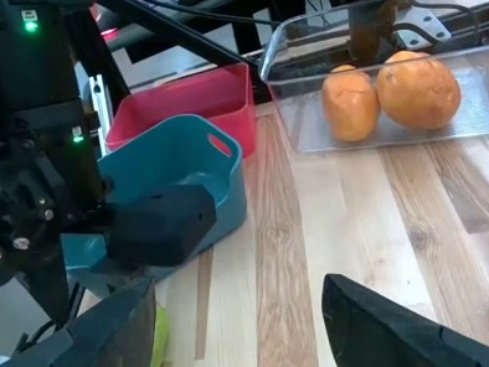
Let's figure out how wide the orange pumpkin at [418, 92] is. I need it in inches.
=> about 3.3 in
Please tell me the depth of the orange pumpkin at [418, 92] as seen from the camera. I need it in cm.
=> about 37.7 cm
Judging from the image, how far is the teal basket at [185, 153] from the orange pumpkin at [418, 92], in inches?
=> about 9.9 in
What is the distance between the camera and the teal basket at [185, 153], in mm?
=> about 485 mm
